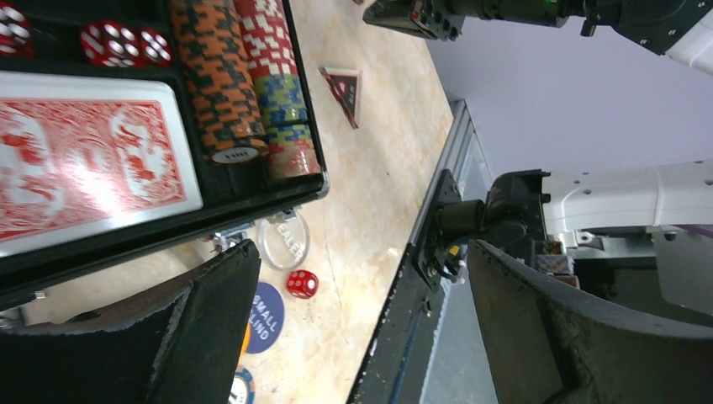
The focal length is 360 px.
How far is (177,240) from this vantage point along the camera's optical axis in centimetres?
17.9

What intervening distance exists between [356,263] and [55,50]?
0.273 meters

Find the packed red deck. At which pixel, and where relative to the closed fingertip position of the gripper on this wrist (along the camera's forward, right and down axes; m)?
(84, 160), offset (0.005, -0.119, -0.037)

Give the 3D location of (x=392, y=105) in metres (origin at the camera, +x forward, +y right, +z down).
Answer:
(0.469, 0.038, -0.124)

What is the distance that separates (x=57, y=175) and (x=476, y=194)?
0.655m

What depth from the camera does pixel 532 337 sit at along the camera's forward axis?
92mm

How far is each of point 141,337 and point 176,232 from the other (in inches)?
4.75

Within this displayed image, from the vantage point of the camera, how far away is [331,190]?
1.129ft

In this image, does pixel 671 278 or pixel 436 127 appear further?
pixel 671 278

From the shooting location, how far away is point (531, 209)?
427 mm

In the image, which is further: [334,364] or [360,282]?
[360,282]

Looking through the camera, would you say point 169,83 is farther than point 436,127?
No

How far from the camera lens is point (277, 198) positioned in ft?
0.757

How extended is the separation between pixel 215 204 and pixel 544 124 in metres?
0.679

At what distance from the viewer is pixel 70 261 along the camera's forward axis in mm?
142

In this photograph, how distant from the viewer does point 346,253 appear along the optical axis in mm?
353

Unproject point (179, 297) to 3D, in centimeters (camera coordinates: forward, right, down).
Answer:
(8.7, -4.4, 2.3)

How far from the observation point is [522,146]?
2.461 ft
